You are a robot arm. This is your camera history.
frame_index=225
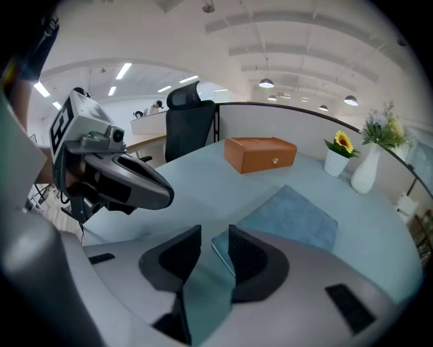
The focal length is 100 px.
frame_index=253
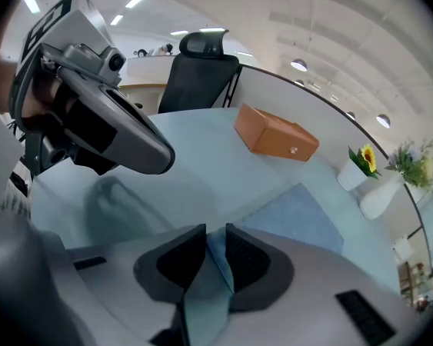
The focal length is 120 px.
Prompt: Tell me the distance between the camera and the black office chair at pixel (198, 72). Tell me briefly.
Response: 499 millimetres, roughly.

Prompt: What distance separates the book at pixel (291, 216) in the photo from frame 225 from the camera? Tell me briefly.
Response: 150 millimetres from the camera.

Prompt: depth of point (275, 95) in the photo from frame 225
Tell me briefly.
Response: Its depth is about 3873 millimetres.

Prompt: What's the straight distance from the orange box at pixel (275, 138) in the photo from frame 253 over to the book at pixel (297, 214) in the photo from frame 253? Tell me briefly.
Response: roughly 168 millimetres

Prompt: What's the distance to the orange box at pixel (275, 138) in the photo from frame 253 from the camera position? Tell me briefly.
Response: Roughly 238 millimetres from the viewpoint.

